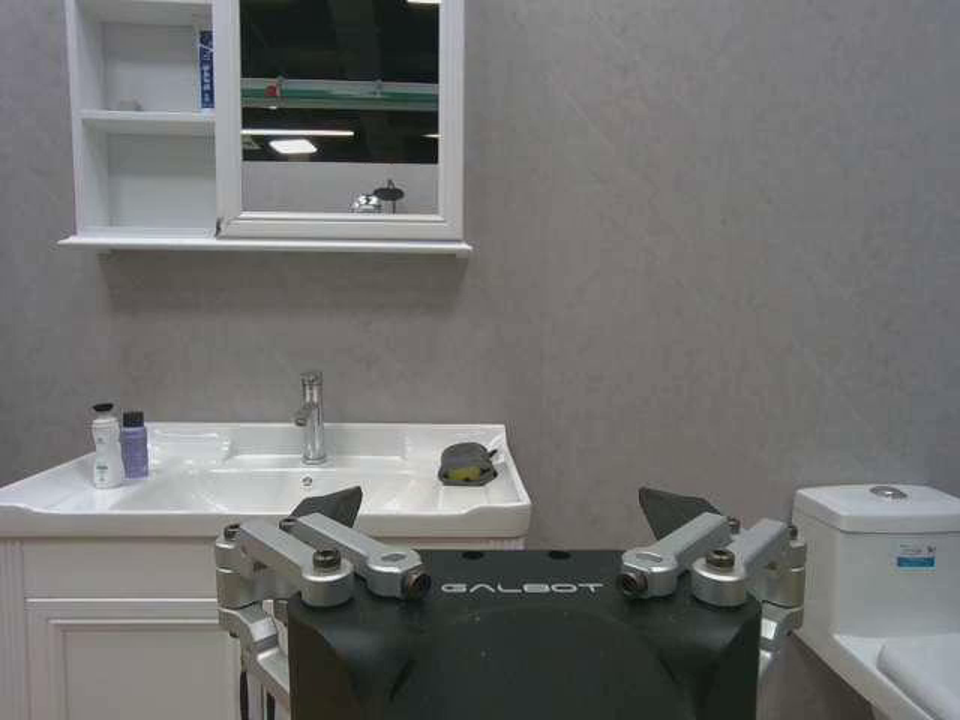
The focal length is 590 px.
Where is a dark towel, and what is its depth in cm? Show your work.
Pixel: (467, 465)
Edges: (440, 464), (492, 464)
Apparent size = 492 − 440 = 52 px
Actual size ≈ 9.8 cm
Depth = focal length × actual size ÷ apparent size = 590 × 9.8 ÷ 52 = 111.2 cm
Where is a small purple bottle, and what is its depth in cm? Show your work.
Pixel: (134, 444)
Edges: (134, 411), (134, 479)
Apparent size = 479 − 411 = 68 px
Actual size ≈ 12.3 cm
Depth = focal length × actual size ÷ apparent size = 590 × 12.3 ÷ 68 = 106.7 cm
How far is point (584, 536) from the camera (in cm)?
133.3
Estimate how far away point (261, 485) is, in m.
1.146
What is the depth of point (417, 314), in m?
1.262
